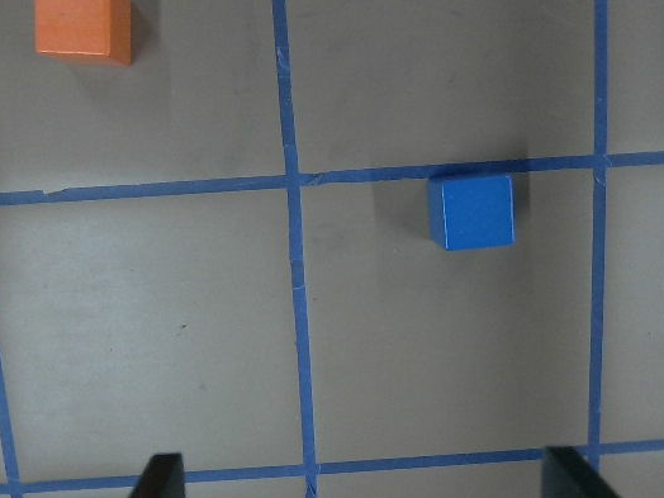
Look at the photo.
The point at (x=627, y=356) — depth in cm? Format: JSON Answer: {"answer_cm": 48.4}
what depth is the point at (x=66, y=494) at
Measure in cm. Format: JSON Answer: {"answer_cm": 48.1}
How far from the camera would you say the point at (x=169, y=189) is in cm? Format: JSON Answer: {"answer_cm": 44.6}
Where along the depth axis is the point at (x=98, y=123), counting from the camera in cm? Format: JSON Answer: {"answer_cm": 43.6}
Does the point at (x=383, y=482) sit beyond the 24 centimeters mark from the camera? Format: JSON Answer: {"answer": true}
